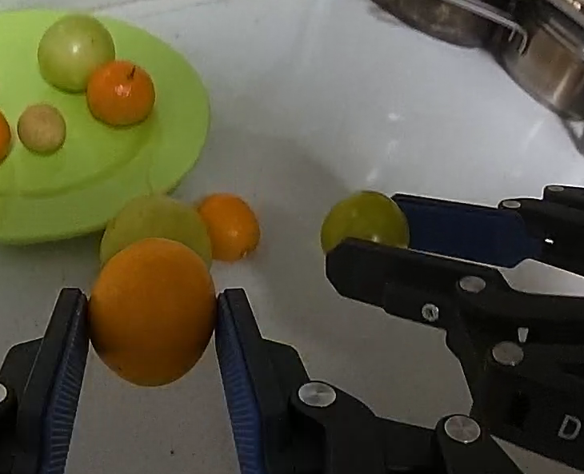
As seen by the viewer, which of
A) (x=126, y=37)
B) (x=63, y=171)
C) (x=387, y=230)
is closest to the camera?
(x=387, y=230)

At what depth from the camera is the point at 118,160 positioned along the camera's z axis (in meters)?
0.259

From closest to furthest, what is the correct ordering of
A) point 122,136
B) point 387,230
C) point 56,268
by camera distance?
1. point 387,230
2. point 56,268
3. point 122,136

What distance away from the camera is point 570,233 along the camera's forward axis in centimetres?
14.5

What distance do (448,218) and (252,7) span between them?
36.2 cm

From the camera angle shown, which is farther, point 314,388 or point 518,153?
point 518,153

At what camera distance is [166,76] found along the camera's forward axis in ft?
0.993

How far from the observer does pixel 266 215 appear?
27.9 centimetres

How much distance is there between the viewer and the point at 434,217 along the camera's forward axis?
0.534ft

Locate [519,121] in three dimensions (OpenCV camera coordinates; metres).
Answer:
(0.245, -0.109, 0.467)

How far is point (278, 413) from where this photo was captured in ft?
0.260

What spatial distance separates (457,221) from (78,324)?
12.0cm

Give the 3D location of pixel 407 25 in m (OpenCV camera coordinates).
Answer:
(0.146, -0.234, 0.524)

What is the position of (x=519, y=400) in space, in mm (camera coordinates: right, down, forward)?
(46, 32, 85)

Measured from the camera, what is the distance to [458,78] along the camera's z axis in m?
0.479

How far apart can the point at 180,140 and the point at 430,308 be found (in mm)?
192

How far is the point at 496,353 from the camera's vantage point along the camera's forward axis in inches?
3.69

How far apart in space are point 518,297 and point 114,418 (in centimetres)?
15.7

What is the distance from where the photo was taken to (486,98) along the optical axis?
0.472 m

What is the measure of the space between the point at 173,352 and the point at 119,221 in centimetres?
10.6

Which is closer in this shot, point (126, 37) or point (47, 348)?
point (47, 348)

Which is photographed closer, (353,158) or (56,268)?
(56,268)

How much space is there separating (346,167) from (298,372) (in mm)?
248
